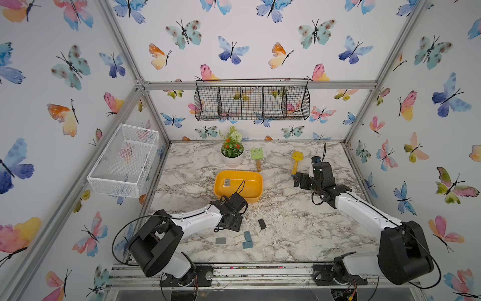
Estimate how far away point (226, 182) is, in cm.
102.2
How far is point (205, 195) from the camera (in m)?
0.990
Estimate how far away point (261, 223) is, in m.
0.891
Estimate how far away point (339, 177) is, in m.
1.062
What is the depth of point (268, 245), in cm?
83.5
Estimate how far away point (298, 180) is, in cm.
81.9
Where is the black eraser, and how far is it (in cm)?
(261, 221), 89.3 cm
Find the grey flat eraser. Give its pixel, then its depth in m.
(218, 240), 0.843 m
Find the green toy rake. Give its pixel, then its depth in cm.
(258, 154), 116.5 cm
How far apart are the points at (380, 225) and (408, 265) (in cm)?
9.3
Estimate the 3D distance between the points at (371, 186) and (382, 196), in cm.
7.0
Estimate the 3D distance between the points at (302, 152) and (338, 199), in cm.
60.6
